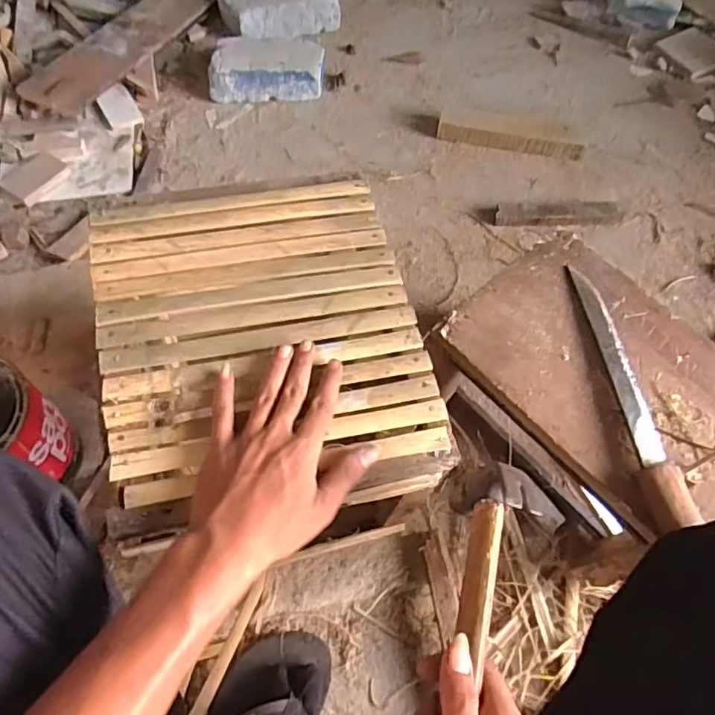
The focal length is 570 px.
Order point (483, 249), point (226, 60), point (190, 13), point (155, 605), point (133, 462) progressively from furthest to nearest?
point (190, 13) > point (226, 60) > point (483, 249) > point (133, 462) > point (155, 605)

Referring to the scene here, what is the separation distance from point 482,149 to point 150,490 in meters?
0.88

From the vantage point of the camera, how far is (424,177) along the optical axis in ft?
3.33

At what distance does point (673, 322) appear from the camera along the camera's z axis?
63.2 cm

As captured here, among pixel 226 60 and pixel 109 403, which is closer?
pixel 109 403

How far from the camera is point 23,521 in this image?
14.00 inches

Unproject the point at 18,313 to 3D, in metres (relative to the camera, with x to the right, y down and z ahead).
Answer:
(-0.491, -0.064, 0.830)

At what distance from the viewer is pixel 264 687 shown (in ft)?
2.11

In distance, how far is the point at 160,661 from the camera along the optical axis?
1.024ft

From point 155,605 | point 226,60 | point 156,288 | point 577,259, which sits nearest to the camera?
point 155,605

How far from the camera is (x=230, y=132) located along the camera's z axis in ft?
3.47

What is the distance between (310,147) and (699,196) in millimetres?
693

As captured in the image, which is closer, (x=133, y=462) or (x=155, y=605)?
(x=155, y=605)

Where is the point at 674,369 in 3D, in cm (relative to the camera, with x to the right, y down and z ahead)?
(33.2, 1.3, 60.1)

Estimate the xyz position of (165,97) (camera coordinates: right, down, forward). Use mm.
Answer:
(-366, -497, 1095)

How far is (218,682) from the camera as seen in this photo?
64.2 cm

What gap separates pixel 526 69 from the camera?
116.1 centimetres

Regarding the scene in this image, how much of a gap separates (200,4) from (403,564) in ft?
3.75

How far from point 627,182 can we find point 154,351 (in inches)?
35.45

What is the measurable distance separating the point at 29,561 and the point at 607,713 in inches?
15.55

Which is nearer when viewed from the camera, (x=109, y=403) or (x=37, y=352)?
(x=109, y=403)

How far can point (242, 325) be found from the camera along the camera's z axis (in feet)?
1.60

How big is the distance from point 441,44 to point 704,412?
0.95 metres
